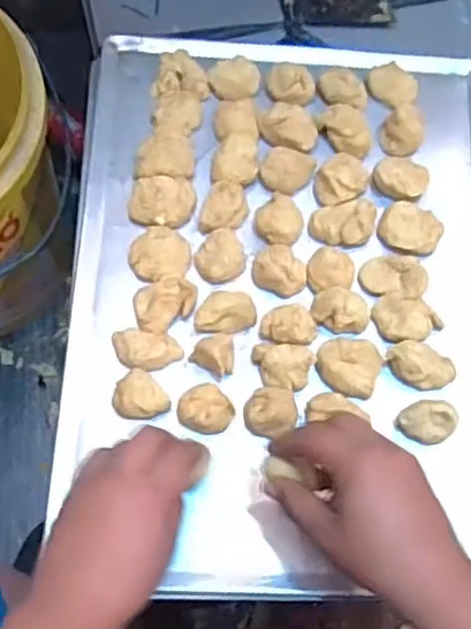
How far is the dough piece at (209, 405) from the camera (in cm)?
48.4
